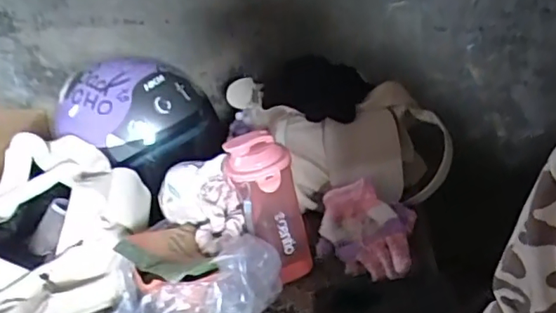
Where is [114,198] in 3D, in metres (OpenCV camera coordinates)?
(-0.218, 0.057, 0.754)

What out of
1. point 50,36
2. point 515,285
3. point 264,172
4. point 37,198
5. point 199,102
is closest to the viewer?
point 515,285

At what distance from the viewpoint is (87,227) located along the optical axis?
70.7 cm

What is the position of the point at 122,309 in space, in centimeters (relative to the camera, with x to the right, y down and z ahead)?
(-17.4, 17.1, 63.3)

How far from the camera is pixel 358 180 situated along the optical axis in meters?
0.79

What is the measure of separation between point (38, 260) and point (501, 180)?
791mm

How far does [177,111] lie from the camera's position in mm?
831

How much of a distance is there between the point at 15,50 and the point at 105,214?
1.384ft

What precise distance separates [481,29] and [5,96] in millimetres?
858

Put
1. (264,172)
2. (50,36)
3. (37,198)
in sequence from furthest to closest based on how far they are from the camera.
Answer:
1. (50,36)
2. (37,198)
3. (264,172)

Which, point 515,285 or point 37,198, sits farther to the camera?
point 37,198

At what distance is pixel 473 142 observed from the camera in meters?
1.01

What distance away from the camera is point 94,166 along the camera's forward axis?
78.8 centimetres

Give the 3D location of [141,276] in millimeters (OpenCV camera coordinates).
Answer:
(-159, 140, 657)

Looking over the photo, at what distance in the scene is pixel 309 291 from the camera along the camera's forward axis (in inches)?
27.48

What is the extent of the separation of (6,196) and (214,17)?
408 millimetres

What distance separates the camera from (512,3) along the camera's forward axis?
93.7cm

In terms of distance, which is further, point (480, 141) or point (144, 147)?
point (480, 141)

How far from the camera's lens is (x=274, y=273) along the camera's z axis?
0.67m

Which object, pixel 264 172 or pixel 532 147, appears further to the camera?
pixel 532 147

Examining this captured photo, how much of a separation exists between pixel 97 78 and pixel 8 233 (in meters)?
0.24

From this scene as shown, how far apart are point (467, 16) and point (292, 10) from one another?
0.29 metres

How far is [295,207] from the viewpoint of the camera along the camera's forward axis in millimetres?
716
